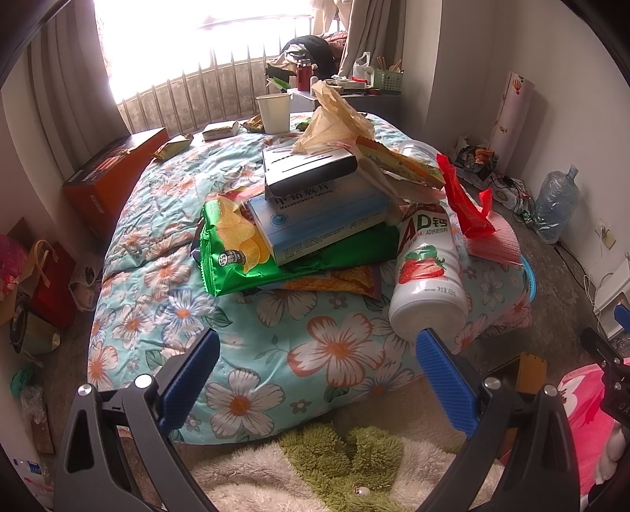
spatial distance point (470,204) to the white strawberry-printed plastic bottle at (427,276) (meters) ... 0.14
distance between point (195,113) and point (183,338) (meters) ... 2.35
Euclidean distance the pale blue cardboard medicine box at (315,225) to point (366,225) (meters) ... 0.06
the floral quilt at (165,252) distance from viewpoint (meters) ... 0.27
flat green crisp packet pixel ... (236,256)
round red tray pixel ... not in this picture
